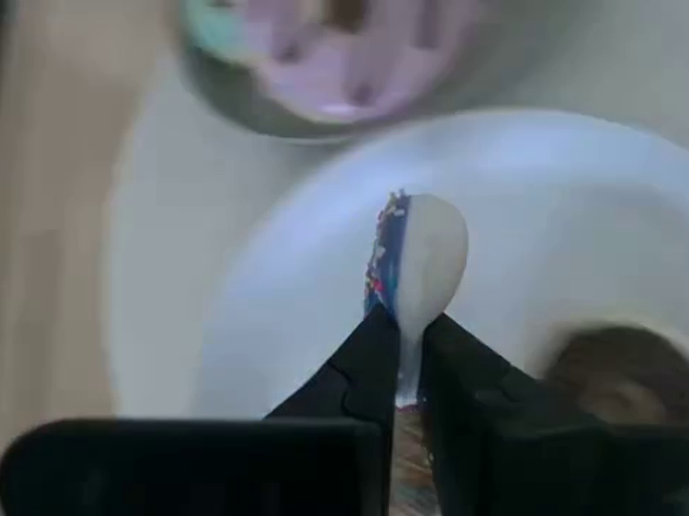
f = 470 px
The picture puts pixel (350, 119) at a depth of 16.4cm.
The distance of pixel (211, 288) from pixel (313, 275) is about 5.7cm.
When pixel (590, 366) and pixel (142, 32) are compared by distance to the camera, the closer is pixel (590, 366).
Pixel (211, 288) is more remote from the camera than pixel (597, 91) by 5.5cm.
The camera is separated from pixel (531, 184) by 14.9cm.
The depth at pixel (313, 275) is 17.7cm.
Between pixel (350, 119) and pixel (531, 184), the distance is 6.5cm.
